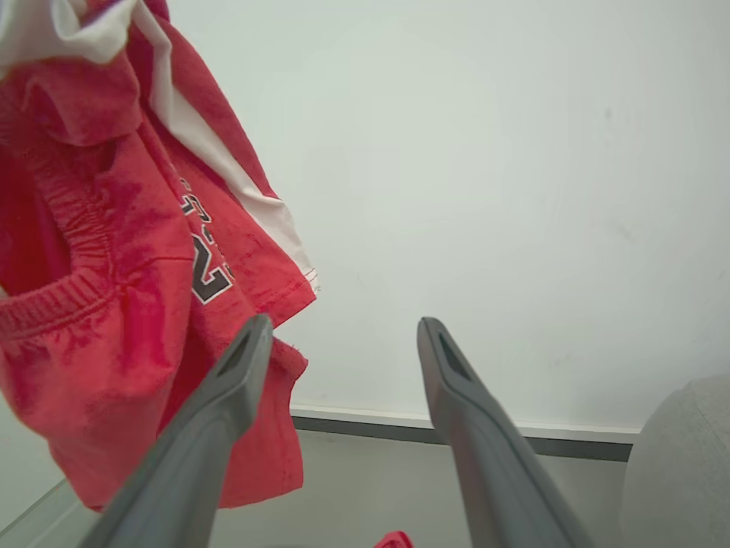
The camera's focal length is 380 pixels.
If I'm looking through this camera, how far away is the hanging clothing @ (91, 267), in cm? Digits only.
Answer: 13.7
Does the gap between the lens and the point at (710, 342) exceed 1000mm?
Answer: No.
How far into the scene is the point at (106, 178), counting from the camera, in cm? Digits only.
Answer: 14.3
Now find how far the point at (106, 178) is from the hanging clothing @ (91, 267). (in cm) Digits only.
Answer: 3.6
